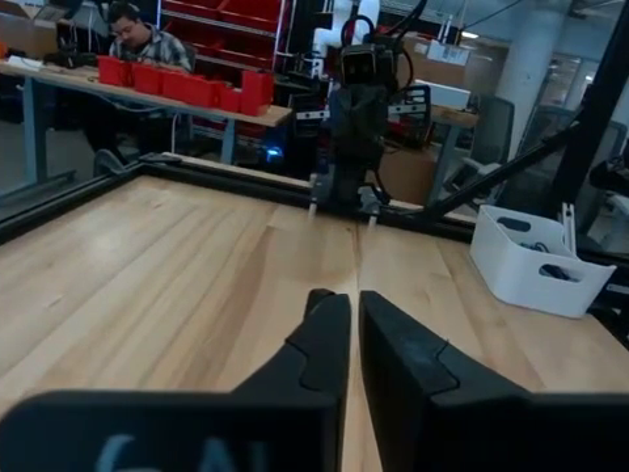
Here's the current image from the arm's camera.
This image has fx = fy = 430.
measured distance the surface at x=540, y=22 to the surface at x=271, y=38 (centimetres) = 280.4
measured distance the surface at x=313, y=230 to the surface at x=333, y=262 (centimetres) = 11.1
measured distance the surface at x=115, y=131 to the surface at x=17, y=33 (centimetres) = 73.7
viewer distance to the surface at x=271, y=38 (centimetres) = 360.6
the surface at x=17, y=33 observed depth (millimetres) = 2477
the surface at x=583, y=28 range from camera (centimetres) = 429.5
